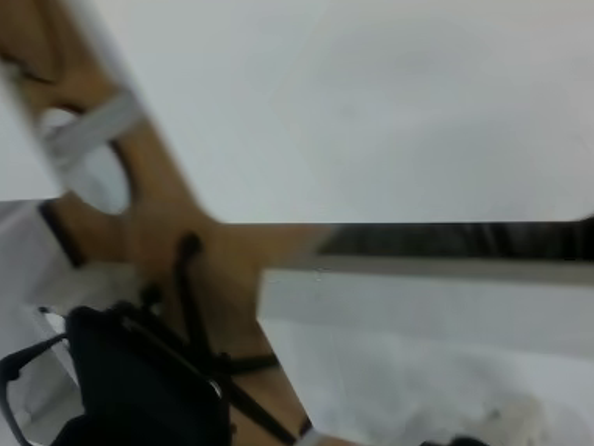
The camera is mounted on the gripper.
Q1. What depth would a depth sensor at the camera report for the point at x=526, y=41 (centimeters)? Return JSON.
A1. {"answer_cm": 56.8}

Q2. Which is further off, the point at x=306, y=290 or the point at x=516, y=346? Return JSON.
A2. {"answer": "point at x=306, y=290"}

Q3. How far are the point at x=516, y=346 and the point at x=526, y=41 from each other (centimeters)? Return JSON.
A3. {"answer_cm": 34.2}

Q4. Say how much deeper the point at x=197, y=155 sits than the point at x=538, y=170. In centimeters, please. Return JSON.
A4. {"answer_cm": 24.6}

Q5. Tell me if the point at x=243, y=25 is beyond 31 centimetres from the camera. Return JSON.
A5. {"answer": true}

